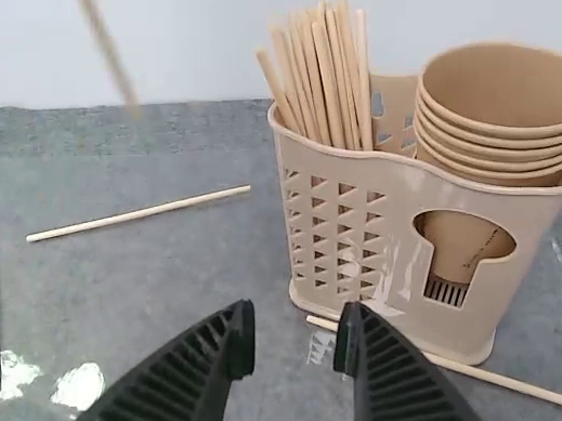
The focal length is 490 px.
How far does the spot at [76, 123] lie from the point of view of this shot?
52.7 centimetres
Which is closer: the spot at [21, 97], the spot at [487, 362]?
the spot at [487, 362]
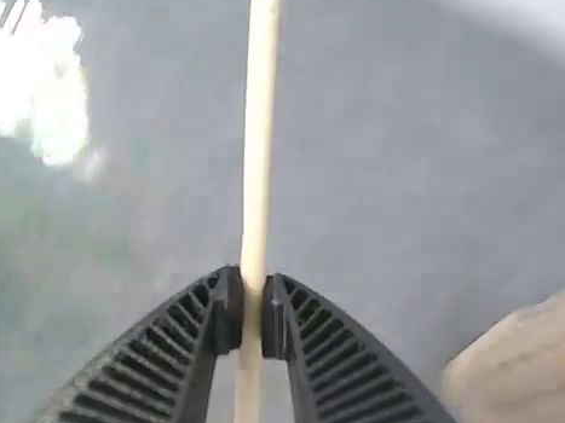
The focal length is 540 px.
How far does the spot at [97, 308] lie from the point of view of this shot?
30.3 centimetres
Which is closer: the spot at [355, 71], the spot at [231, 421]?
the spot at [231, 421]
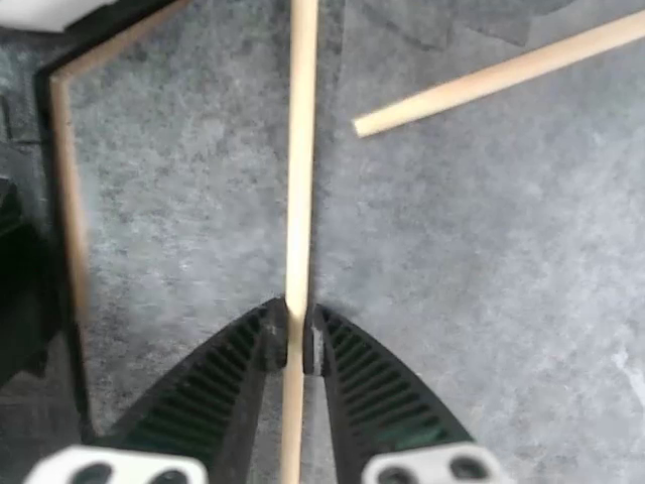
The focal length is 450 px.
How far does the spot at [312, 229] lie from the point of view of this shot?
11.7 centimetres
